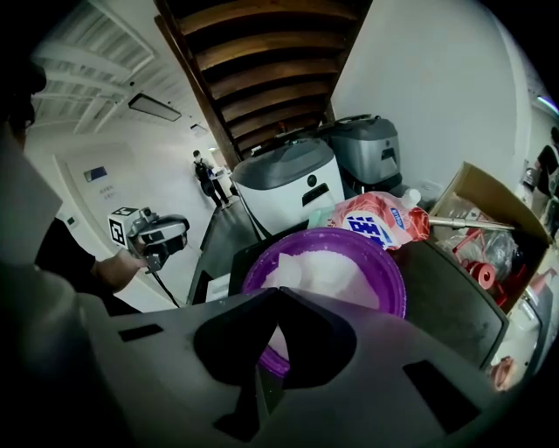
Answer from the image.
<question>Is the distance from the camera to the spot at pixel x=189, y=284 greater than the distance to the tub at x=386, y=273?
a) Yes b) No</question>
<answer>a</answer>
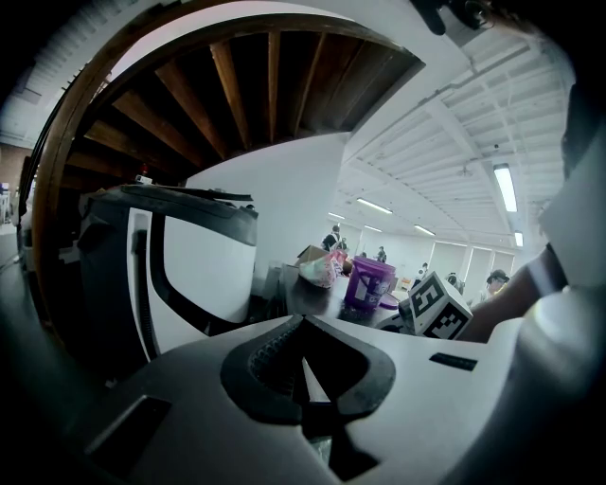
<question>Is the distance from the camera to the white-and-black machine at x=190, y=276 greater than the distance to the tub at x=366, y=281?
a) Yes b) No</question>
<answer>b</answer>
